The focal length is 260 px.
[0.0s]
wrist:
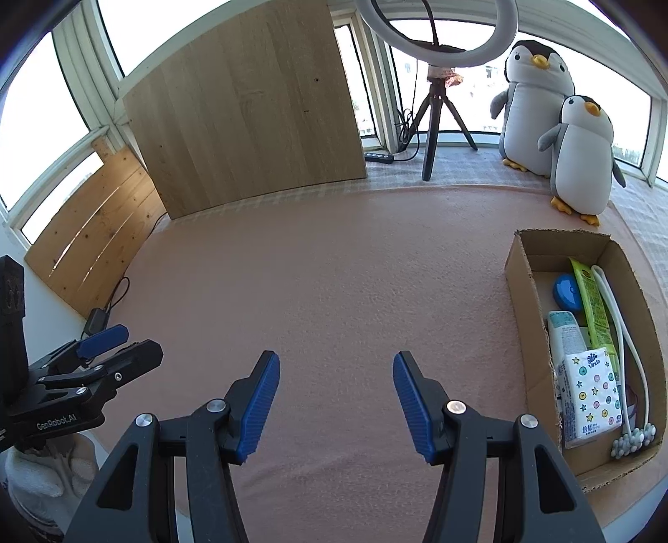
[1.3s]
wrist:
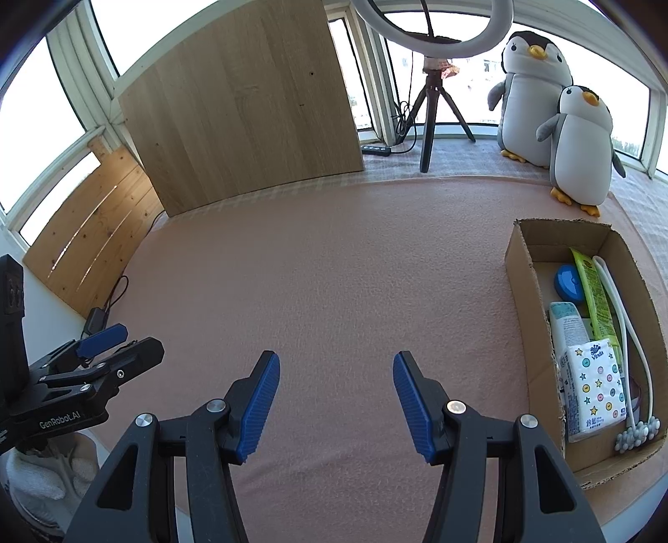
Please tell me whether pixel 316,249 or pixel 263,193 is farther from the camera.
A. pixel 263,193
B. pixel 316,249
A
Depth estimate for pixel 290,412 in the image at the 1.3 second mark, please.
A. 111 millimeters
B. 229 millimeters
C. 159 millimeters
B
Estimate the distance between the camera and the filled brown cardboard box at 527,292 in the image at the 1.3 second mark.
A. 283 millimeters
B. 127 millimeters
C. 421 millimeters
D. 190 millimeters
D
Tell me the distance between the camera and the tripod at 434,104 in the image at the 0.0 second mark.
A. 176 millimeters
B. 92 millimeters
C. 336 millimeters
C
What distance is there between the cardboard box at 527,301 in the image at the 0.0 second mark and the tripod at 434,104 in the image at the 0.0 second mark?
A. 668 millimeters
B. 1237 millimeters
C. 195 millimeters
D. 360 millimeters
D
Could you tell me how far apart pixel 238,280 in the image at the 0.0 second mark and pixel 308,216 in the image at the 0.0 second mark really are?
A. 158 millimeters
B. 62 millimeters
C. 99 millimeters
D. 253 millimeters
A
